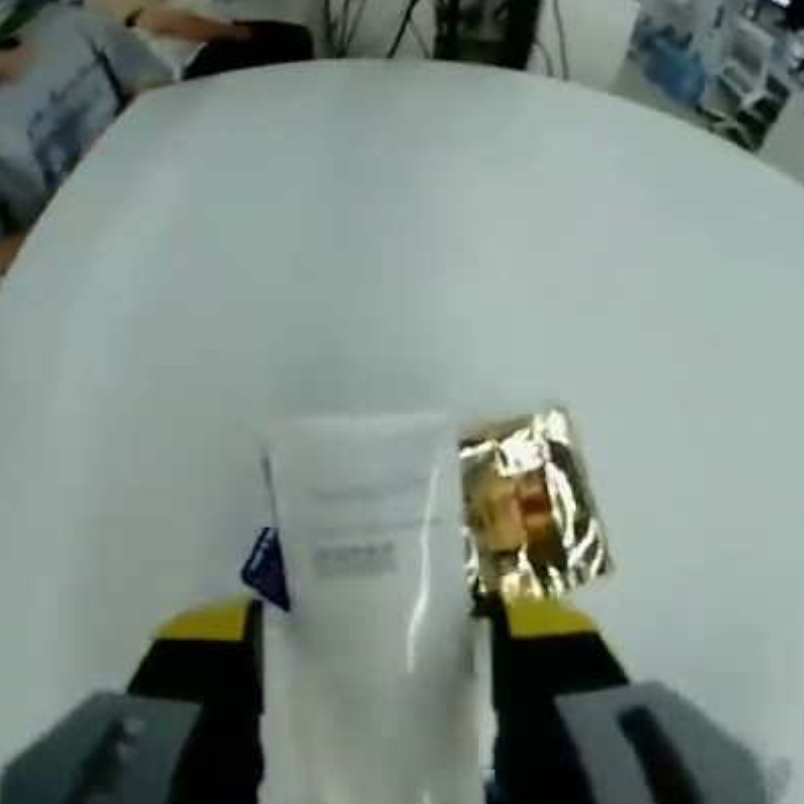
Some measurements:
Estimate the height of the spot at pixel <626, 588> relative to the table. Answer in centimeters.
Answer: 0.0
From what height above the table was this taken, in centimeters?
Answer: 14.1
